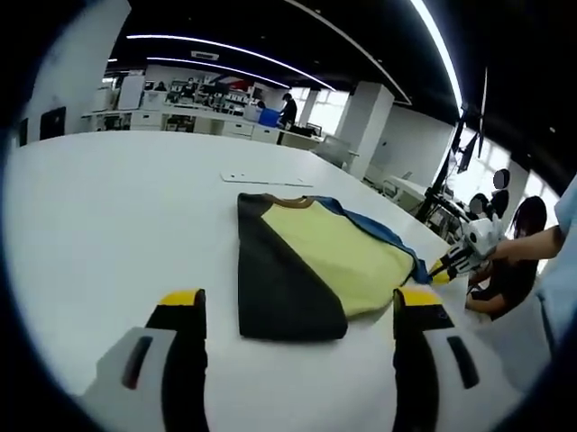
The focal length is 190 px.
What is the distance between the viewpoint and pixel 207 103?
14.579ft

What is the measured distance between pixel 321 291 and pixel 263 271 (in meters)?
0.07

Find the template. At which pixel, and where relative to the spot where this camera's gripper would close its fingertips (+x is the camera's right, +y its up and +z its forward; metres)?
[267, 179], offset (-0.082, 0.139, 0.398)

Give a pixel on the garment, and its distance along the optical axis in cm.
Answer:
(306, 265), 24.2 cm

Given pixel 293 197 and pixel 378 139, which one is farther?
pixel 378 139

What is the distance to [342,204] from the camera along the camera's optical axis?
54.8 cm

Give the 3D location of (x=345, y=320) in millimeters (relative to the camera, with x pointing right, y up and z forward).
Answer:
(50, -115, 171)

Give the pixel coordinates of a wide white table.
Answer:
[108,216]

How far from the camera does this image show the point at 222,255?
0.759ft

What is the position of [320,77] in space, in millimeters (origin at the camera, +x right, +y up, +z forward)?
(681, 3997, 4647)

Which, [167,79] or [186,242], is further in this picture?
[167,79]

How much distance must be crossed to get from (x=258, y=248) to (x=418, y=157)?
5.11 m

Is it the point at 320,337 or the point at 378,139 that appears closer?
the point at 320,337

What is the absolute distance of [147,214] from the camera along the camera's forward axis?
233mm

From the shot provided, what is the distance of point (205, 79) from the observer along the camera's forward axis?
15.759ft

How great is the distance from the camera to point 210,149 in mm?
626

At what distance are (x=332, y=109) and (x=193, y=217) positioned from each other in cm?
608.7

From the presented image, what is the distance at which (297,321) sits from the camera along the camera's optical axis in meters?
0.16

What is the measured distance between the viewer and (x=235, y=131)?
6.815 ft

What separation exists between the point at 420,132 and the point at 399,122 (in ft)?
2.21
